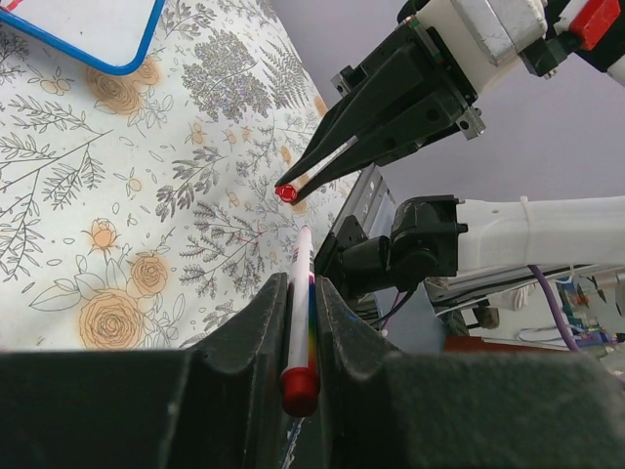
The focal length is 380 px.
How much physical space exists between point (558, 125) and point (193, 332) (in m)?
0.600

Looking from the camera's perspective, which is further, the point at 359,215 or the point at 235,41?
the point at 359,215

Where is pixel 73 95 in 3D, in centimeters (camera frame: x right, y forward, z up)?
(-15.2, 24.9, 9.4)

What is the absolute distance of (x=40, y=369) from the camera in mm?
33

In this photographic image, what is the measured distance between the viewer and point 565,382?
0.032 m

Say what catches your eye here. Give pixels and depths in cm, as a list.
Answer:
- white marker (303, 254): 16.9 cm
- red cap (285, 192): 26.1 cm

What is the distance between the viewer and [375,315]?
20.36 inches

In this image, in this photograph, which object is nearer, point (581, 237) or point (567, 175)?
point (581, 237)

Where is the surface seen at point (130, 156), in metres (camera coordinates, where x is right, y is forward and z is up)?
(-0.124, 0.271, 0.058)

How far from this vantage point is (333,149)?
0.820ft

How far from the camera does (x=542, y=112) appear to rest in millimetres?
570

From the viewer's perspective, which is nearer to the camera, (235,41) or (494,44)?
(494,44)

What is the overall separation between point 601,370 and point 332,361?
0.149 feet

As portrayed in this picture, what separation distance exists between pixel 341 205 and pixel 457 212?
19.1cm

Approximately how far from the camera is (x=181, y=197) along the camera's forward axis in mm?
298

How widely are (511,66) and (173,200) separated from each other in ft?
0.777

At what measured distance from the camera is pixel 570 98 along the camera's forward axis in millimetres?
548

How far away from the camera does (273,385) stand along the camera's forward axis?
81 millimetres
